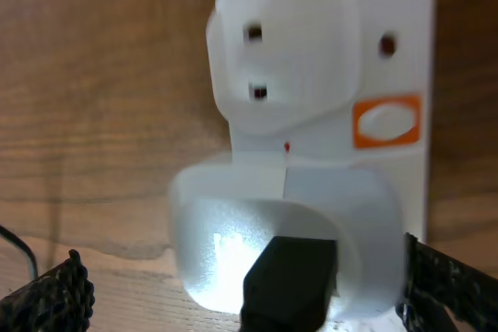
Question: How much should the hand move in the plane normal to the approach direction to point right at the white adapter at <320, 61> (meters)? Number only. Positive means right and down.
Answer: +0.028, -0.062

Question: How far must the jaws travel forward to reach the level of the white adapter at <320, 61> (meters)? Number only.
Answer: 0.024

